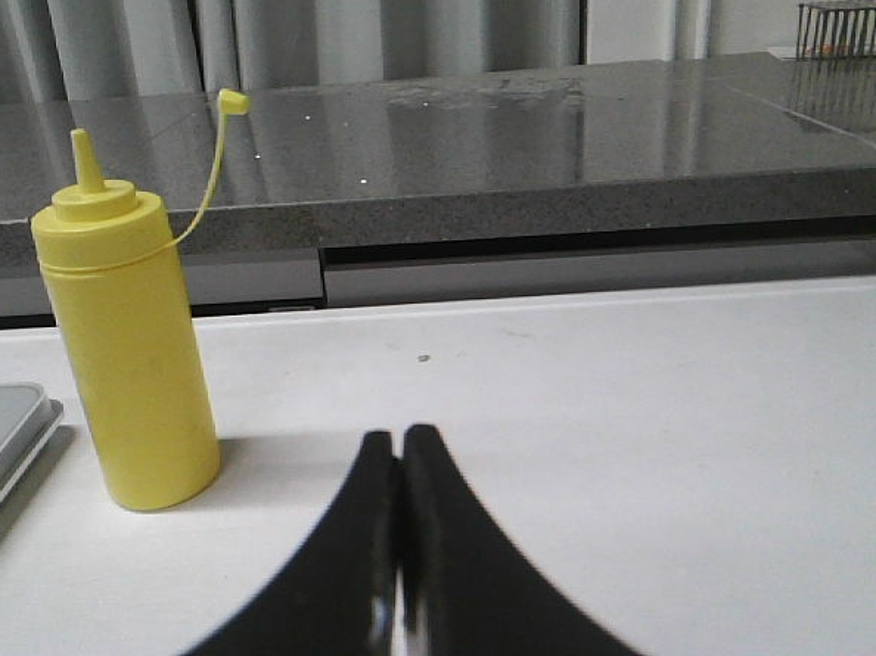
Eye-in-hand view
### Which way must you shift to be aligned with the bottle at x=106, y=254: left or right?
left

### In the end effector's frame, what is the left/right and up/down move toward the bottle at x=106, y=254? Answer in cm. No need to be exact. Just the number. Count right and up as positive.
[-14, -3]

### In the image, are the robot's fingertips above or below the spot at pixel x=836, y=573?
above

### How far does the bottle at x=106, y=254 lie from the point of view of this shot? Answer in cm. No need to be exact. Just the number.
33

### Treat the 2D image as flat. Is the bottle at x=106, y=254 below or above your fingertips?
above

